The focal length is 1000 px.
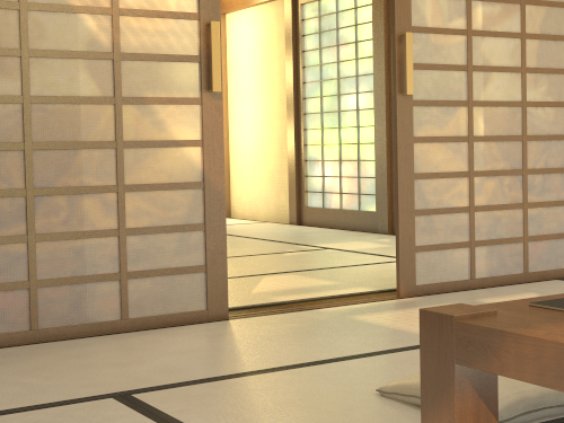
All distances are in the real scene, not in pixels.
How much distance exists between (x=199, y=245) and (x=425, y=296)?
122 cm

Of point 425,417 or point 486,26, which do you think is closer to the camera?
point 425,417

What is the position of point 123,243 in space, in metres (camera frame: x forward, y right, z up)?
(4.16, -0.65, -0.13)

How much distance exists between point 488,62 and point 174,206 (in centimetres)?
190

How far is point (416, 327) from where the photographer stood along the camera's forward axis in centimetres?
404

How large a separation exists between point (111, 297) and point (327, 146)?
5.38m

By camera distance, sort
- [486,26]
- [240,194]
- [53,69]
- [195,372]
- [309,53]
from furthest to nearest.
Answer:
[240,194] > [309,53] > [486,26] > [53,69] > [195,372]

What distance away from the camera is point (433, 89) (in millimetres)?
4945

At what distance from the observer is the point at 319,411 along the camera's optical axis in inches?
110

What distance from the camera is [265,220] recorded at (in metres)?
10.4

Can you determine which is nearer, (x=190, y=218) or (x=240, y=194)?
(x=190, y=218)

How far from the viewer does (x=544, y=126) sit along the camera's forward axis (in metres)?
5.33

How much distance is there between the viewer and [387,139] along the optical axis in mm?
8400

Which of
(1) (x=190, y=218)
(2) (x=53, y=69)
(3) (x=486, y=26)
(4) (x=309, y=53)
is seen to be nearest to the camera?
(2) (x=53, y=69)

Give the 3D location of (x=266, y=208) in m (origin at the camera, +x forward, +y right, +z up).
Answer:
(10.36, -0.15, 0.04)

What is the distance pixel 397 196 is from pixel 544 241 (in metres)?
1.03

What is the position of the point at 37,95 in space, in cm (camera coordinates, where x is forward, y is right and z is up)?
(397, -95, 46)

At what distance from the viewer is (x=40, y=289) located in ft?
13.1

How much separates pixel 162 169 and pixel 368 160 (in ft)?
15.4

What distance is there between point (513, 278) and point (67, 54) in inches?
103

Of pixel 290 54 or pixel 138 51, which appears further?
pixel 290 54

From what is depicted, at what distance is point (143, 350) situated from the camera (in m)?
3.75

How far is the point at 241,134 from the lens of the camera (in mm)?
10749
